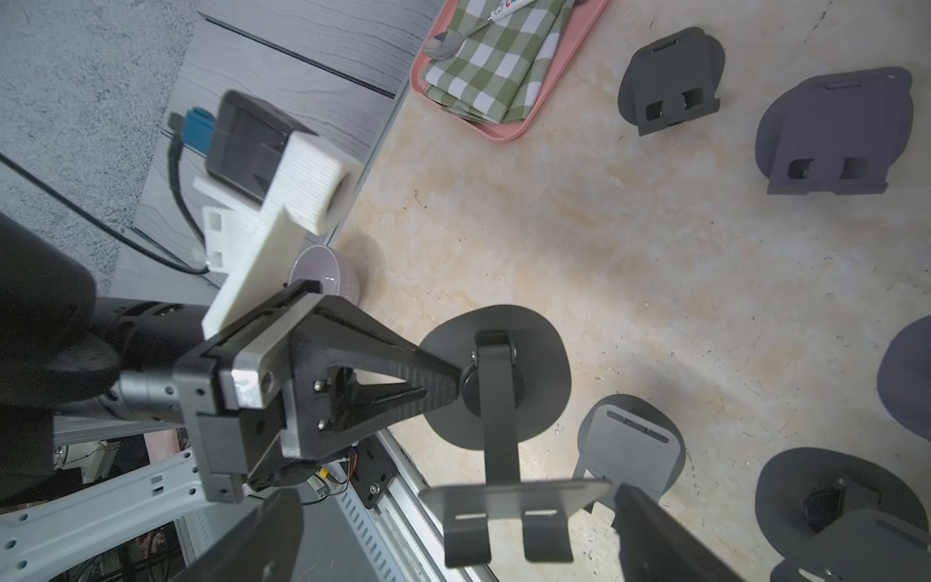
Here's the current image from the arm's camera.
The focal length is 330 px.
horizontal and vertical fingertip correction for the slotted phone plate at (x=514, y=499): Right: 1.9 centimeters and down: 2.1 centimeters.
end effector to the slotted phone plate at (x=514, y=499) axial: 1.4 centimeters.
